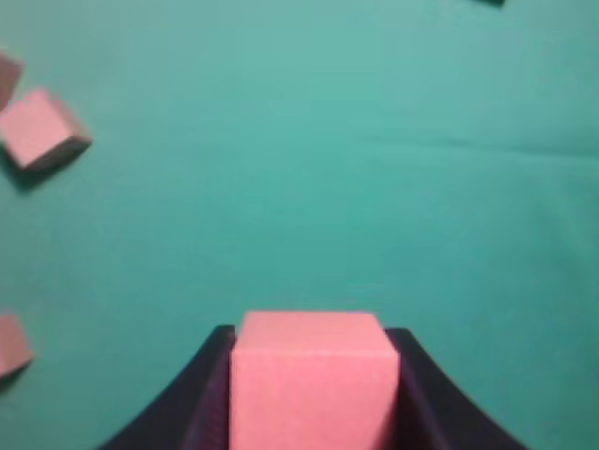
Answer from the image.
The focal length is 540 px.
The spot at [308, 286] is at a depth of 31.2 centimeters.
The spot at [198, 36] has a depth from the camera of 30.7 centimeters.
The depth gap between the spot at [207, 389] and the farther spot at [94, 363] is 21.9 centimeters.
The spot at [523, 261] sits 31.5 centimeters from the camera.
